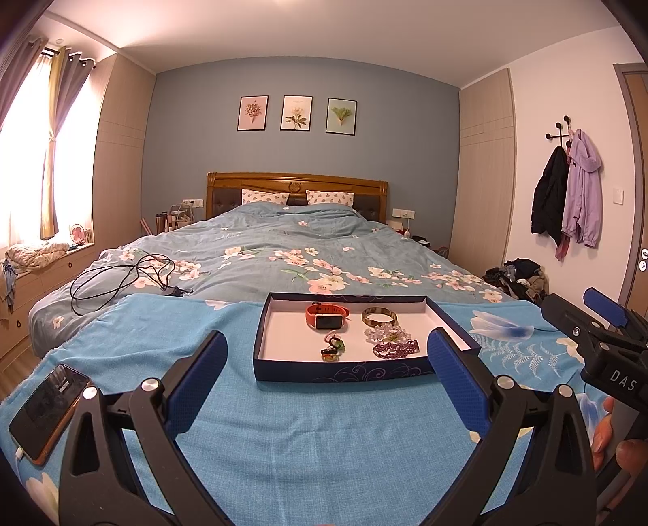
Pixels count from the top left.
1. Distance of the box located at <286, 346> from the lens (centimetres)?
32.3 cm
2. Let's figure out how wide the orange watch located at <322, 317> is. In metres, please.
0.061 m
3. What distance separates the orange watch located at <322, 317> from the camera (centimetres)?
36.6 cm
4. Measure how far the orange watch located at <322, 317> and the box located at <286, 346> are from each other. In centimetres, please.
7.3 cm
